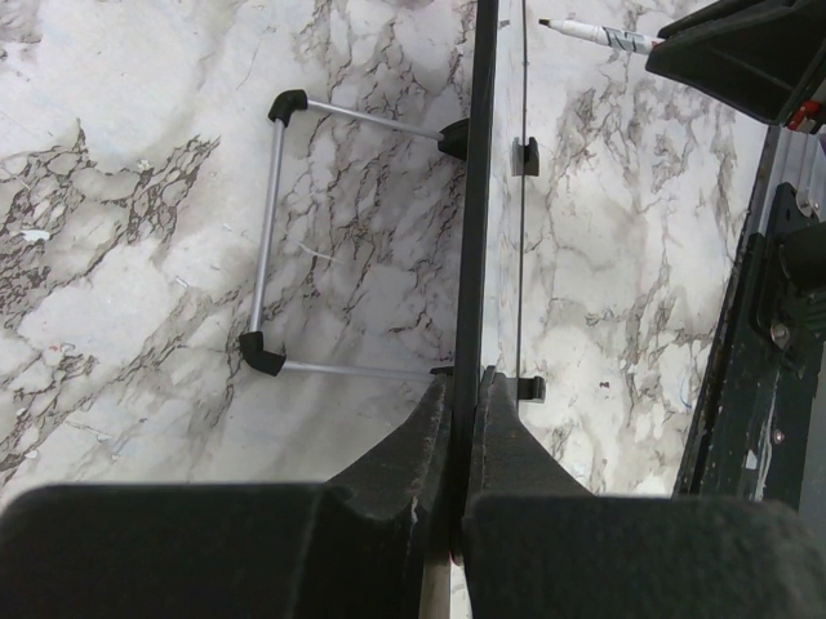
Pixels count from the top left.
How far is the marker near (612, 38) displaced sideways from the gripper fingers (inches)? 3.0 in to the right
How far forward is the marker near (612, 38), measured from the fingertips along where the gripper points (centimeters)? 24.6 cm
